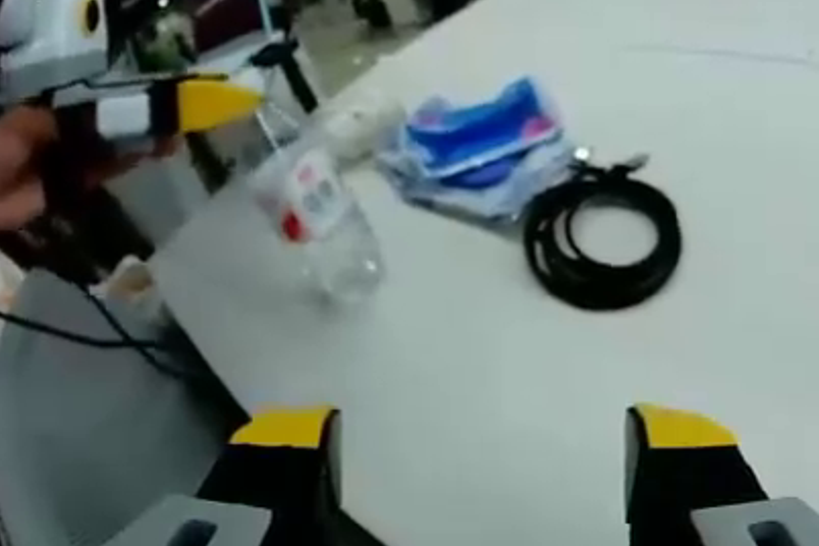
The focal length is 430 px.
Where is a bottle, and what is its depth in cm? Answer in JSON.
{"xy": [300, 190], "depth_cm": 26.1}
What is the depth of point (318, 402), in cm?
24.9
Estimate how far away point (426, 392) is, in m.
0.236
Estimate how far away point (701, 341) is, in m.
0.204
